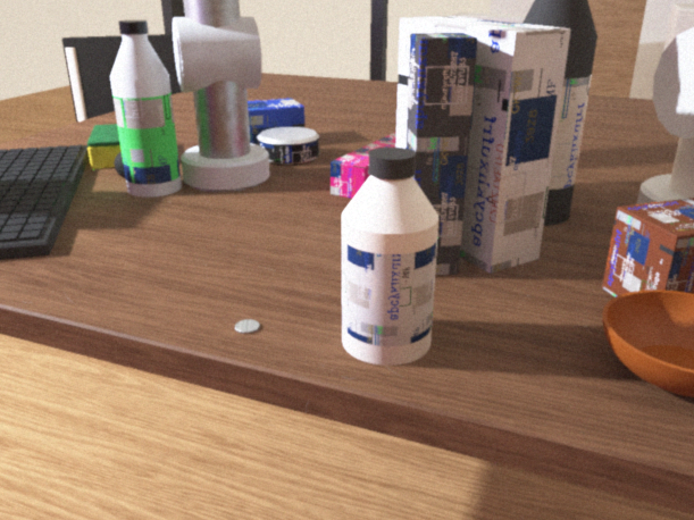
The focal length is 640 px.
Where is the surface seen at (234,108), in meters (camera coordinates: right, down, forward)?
(-0.131, -0.177, 0.748)

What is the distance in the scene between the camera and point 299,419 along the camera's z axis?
5.395ft

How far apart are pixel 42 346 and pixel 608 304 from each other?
74.50 inches

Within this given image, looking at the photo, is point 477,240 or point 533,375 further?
point 477,240

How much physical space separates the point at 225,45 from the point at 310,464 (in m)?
1.066

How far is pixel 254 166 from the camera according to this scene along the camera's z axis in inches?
30.18

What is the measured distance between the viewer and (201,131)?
0.761m

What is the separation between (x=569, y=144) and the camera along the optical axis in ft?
2.078

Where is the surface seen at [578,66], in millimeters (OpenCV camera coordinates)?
(219, -183, 601)

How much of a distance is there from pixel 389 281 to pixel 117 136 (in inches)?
23.15

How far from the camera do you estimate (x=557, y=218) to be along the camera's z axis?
2.185 feet

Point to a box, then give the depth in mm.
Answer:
(442, 131), 505 mm

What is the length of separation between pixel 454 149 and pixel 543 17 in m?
0.188

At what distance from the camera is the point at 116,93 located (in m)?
0.705

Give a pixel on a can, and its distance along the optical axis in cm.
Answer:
[290,145], 84.6 cm

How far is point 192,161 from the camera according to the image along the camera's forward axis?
0.759 m

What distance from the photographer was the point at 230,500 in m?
1.399

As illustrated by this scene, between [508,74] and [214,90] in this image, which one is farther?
[214,90]

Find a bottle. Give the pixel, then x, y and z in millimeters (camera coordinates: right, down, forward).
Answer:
[144, 115], at (-224, -160, 708)

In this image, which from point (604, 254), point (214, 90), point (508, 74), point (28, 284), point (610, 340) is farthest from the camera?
point (214, 90)
